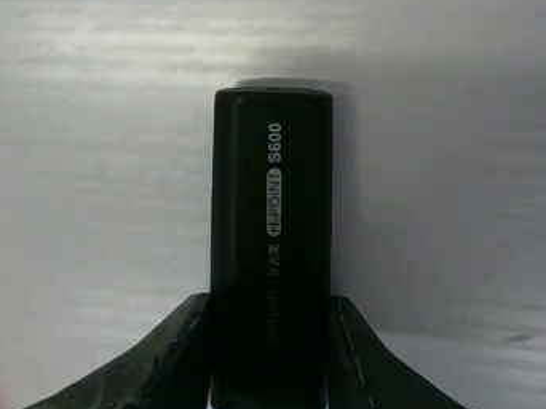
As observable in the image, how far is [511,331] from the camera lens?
0.464 ft

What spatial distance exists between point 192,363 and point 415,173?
64mm

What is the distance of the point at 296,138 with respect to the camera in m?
0.127

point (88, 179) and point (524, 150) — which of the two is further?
point (88, 179)

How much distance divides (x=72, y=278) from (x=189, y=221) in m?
0.036

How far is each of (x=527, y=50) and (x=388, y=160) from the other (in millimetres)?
35

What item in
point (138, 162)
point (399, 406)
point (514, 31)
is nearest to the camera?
point (399, 406)

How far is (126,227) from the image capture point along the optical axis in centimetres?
15.2

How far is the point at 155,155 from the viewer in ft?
0.474

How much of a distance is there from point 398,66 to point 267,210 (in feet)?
0.130

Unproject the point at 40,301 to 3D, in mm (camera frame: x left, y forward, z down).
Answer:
(60, 164, 25)

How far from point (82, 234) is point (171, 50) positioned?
0.051 metres

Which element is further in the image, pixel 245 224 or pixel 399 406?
pixel 245 224

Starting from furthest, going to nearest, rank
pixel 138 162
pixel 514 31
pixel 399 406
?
pixel 138 162 → pixel 514 31 → pixel 399 406

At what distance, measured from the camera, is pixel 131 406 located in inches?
3.19

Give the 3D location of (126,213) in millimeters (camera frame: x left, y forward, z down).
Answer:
(35, 151, 2)

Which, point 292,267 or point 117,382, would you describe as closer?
point 117,382

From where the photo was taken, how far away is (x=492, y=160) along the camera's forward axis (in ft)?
0.427

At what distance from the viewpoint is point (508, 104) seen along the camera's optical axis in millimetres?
126

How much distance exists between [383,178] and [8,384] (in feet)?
0.393

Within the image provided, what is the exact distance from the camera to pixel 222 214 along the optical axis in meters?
0.132

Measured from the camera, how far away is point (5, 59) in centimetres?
14.4

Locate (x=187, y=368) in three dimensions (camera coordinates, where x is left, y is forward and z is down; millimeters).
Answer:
(13, 98, 26)
